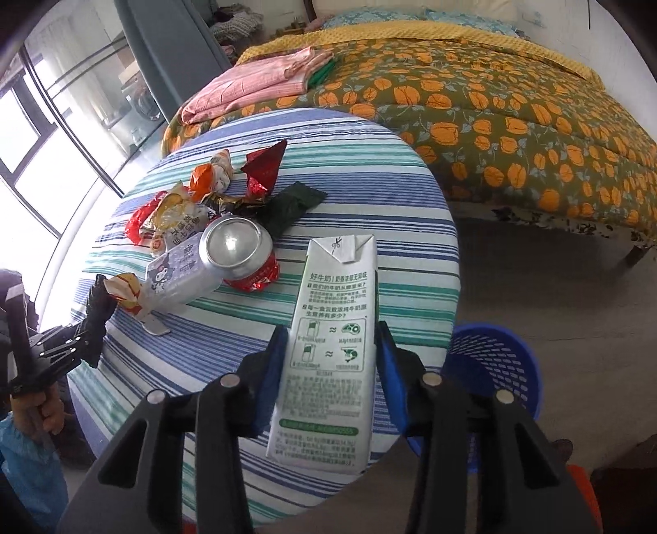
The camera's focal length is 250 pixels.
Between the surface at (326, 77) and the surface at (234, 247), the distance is 50.0 cm.
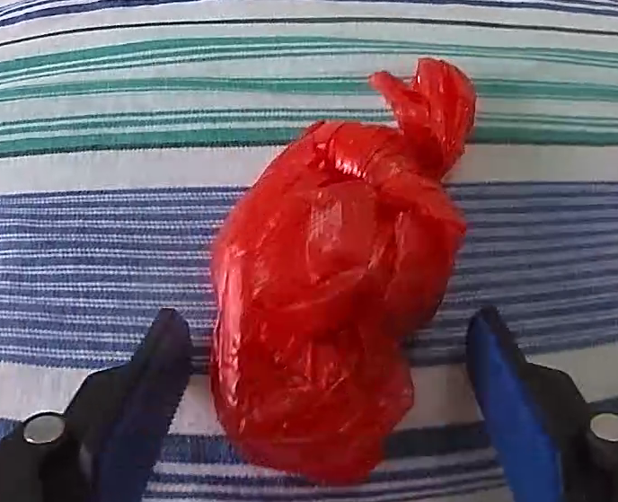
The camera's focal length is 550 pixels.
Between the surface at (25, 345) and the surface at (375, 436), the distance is 8.7 cm.
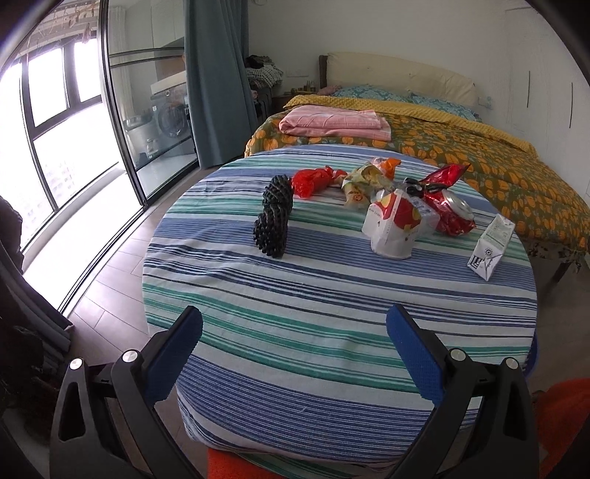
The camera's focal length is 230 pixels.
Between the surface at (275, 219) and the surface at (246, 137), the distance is 192.1 cm.
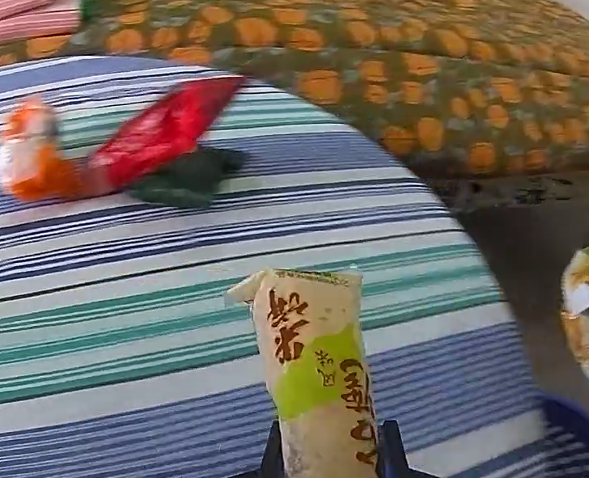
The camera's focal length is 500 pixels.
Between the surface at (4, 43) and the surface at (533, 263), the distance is 107.1 cm.
